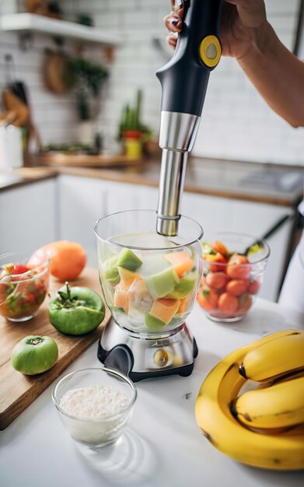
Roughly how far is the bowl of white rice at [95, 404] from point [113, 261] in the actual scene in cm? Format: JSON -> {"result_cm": 16.6}
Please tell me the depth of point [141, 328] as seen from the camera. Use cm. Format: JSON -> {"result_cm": 77.8}
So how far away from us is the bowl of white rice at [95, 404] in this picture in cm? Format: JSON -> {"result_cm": 70.4}
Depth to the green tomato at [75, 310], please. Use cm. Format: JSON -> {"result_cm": 84.9}
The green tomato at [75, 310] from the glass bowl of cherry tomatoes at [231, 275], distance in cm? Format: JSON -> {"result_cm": 22.4}
